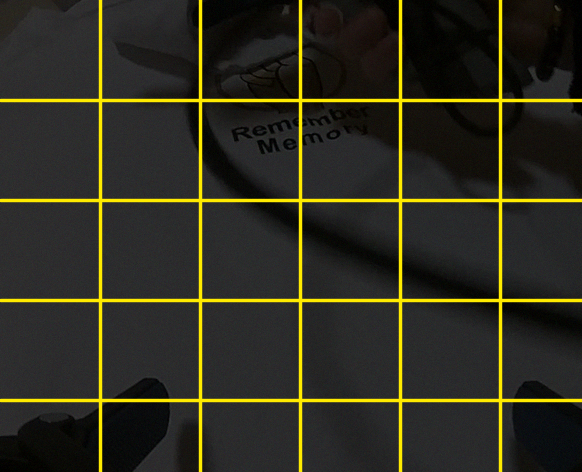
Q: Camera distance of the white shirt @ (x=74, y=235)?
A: 9.1 inches, roughly.
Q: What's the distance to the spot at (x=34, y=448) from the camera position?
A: I'd estimate 3.2 inches.
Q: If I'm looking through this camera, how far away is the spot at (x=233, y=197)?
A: Estimated at 9.5 inches.
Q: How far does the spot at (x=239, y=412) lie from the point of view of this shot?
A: Around 6.8 inches.
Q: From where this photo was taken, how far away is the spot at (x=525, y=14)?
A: Somewhere near 7.9 inches.
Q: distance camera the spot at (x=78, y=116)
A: 11.5 inches.
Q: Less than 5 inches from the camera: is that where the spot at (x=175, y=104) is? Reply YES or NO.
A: NO
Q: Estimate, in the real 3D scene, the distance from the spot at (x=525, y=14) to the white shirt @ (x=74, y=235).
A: Around 8.8 inches.
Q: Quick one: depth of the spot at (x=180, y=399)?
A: Its depth is about 7.0 inches.
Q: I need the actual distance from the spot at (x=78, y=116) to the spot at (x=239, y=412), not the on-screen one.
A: I get 8.1 inches.
